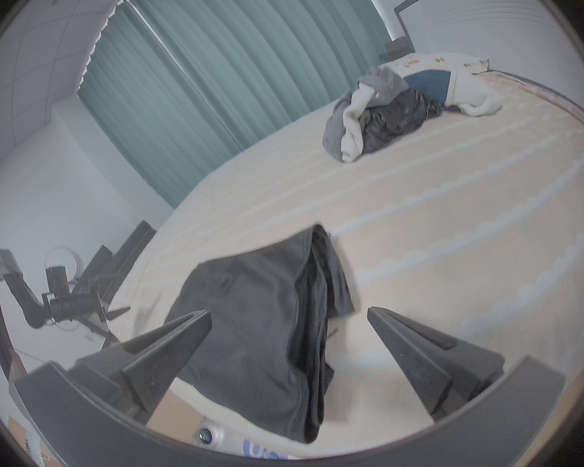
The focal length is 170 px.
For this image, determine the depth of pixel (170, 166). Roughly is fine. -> Approximately 72 inches.
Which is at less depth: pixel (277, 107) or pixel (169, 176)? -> Pixel (277, 107).
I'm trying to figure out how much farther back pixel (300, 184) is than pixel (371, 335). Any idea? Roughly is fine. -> That's about 9 inches.
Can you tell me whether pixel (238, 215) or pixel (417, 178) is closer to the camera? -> Pixel (417, 178), I think.
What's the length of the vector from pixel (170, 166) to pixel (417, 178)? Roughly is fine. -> That's roughly 99 inches.
